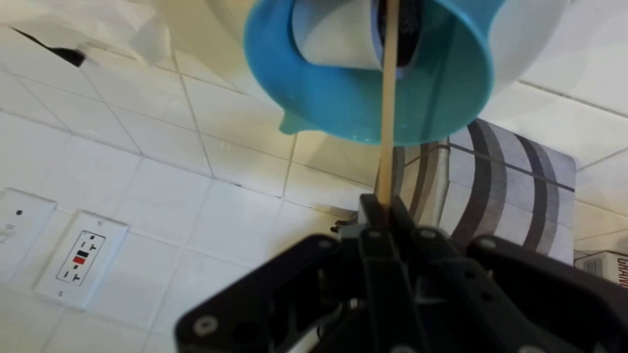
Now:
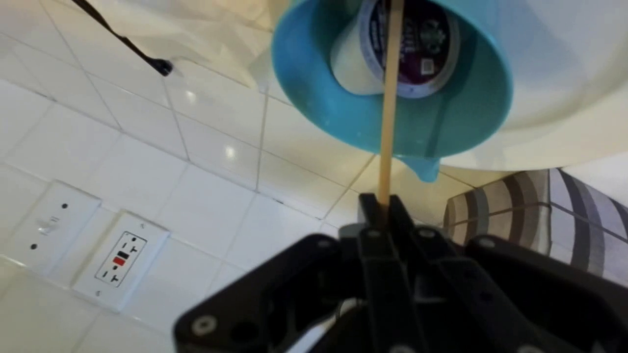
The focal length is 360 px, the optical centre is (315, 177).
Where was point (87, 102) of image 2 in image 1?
[28, 107]
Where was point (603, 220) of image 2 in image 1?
[506, 156]
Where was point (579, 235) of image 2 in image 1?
[479, 173]
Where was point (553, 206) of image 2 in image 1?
[452, 147]
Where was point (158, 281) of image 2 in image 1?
[121, 276]
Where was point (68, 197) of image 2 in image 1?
[22, 203]
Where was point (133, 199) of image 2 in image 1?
[89, 198]
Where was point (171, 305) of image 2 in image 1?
[136, 297]
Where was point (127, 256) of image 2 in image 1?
[87, 254]
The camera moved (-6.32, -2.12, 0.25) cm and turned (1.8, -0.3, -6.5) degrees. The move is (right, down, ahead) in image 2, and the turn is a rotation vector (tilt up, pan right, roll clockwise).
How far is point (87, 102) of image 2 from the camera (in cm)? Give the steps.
Same point in image 1: (28, 107)
Lens distortion: small
Corrected for the turn = (28, 107) rotated by (-1.8, 0.3, 6.5) degrees = (42, 87)
Shift in x = 42 - 87 = -45 px
Pixels from centre = 42 - 315 = -273 px
Depth = (focal length * move right - pixels from centre * move ahead) / shift = (360 * (-6.32) - (-273) * 0.25) / (-45) = (-2275.2 - (-68.25)) / (-45) = -2206.95 / (-45) = 49.0 cm
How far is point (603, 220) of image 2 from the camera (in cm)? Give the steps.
Same point in image 1: (506, 156)
Lens distortion: small
Corrected for the turn = (506, 156) rotated by (-1.8, 0.3, 6.5) degrees = (509, 189)
Shift in x = 509 - 603 = -94 px
Pixels from centre = 509 - 315 = 194 px
Depth = (focal length * move right - pixels from centre * move ahead) / shift = (360 * (-6.32) - 194 * 0.25) / (-94) = (-2275.2 - 48.5) / (-94) = -2323.7 / (-94) = 24.7 cm
